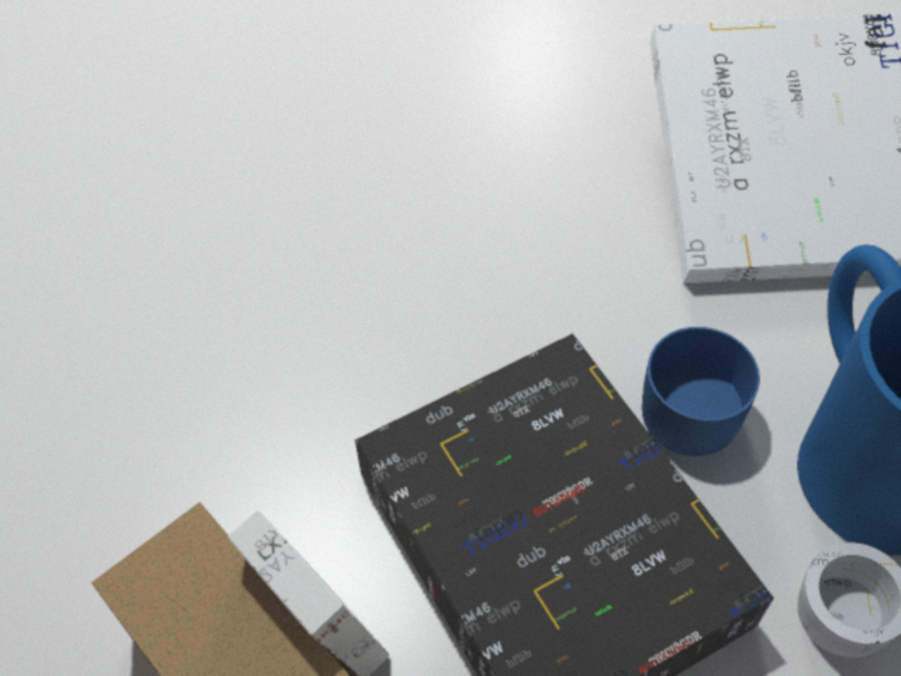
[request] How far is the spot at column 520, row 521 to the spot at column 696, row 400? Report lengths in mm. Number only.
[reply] 102
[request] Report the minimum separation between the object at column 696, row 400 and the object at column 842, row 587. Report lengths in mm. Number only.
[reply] 57
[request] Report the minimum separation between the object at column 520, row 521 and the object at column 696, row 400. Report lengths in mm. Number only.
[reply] 11
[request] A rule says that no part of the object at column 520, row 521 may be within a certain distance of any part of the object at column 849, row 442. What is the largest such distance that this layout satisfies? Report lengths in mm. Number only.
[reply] 48
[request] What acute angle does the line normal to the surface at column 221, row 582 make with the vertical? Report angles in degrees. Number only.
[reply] 0
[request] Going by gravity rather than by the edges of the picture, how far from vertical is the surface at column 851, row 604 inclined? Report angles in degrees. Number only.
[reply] 90
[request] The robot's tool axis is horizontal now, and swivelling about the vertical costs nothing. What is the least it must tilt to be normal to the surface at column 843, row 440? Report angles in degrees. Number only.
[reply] 0
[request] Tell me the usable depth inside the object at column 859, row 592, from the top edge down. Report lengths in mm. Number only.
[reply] 18
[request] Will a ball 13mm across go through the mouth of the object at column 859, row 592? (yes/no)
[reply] yes
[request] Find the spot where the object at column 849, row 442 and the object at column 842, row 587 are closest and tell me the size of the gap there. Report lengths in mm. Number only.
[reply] 9
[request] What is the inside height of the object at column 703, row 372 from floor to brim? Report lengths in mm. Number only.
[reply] 26
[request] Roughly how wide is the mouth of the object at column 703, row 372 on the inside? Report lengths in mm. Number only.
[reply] 41
